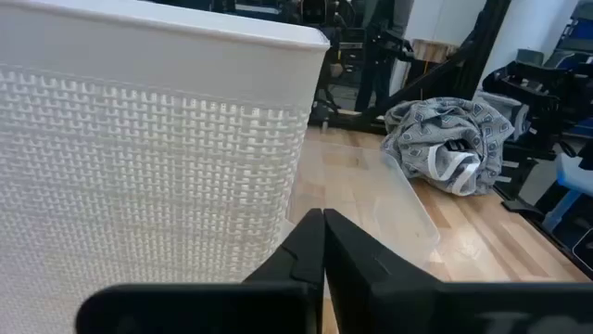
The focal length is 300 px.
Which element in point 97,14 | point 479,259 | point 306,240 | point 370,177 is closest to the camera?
point 306,240

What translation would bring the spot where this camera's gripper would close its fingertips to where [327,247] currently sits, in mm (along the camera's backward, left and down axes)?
(23, 2, 3)

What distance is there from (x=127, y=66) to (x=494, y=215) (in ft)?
1.72

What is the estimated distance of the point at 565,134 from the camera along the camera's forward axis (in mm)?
781

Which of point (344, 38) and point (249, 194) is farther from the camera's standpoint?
point (344, 38)

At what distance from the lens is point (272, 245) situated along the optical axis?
15.4 centimetres

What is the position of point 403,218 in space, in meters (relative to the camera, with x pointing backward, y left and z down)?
(-0.414, -0.145, 0.067)

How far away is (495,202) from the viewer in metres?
0.51

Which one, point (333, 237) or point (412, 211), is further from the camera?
point (412, 211)

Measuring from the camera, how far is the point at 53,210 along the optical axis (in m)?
0.14

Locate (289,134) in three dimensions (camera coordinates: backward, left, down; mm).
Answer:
(-127, 4, -15)

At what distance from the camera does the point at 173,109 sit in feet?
0.40

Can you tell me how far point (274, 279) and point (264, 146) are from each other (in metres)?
0.08

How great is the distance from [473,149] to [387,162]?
5.80 inches

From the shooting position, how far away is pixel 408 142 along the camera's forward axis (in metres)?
0.53

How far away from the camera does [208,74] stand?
0.12 meters

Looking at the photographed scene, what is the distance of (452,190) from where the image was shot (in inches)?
19.57

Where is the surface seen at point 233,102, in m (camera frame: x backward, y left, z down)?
(-0.120, 0.026, -0.027)

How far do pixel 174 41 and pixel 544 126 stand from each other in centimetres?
95.0

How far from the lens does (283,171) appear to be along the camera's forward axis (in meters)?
0.14

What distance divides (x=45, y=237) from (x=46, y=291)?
41mm

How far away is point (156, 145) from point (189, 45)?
0.04 meters

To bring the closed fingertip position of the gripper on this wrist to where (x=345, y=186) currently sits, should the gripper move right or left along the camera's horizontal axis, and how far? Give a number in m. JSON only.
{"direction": "right", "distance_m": 0.061}

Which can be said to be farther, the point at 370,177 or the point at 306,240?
the point at 370,177

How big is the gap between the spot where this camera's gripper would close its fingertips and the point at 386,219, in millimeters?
318

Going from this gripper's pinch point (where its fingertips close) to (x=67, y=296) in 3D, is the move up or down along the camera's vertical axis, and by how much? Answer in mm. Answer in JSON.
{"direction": "down", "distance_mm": 54}

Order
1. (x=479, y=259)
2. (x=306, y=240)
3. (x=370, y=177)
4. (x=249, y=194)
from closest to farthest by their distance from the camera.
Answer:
(x=306, y=240) < (x=249, y=194) < (x=479, y=259) < (x=370, y=177)
